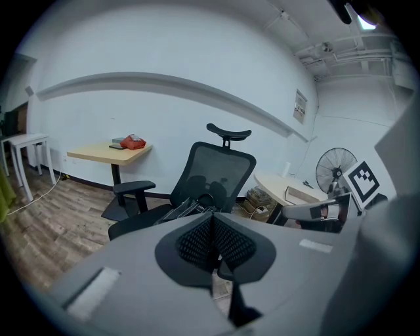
Where along the depth axis is the bag at column 188, row 209, counting from the camera? Answer: 51.2 cm
What is the true 3D distance from the bag at column 188, row 209 to point column 136, row 196? Answer: 30.0 cm
Could you check which is nearer to the camera, point column 262, row 178 or point column 136, row 196? Answer: Point column 136, row 196
What distance separates point column 283, row 161 from the camera? Answer: 161.0 cm
In this picture, how far from the camera is point column 290, row 149? Answer: 149.6 cm
